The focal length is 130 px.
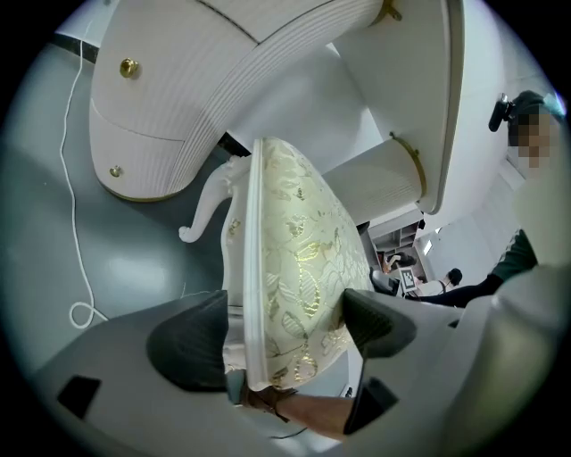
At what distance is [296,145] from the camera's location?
24.24 inches

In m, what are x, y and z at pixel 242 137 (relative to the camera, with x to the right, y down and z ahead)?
(-0.216, -0.447, 0.583)

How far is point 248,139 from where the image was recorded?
597 millimetres

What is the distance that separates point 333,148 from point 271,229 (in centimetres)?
71.5

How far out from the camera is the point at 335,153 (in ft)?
2.091

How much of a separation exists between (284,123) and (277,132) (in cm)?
5.5

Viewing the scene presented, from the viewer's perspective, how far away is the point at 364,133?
0.522m

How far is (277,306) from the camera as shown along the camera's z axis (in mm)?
65

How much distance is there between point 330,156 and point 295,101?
0.326 m

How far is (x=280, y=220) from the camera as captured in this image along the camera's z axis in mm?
85

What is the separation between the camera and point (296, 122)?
0.522 metres

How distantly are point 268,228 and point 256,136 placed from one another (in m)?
0.680

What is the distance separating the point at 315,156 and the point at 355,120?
0.269m

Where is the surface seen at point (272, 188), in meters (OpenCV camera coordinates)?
(-0.009, -0.027, 0.094)

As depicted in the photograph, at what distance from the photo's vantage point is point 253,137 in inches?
23.18

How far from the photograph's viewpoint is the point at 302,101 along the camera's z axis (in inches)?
17.33

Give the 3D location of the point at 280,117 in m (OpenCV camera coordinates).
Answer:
(-0.022, -0.487, 0.505)
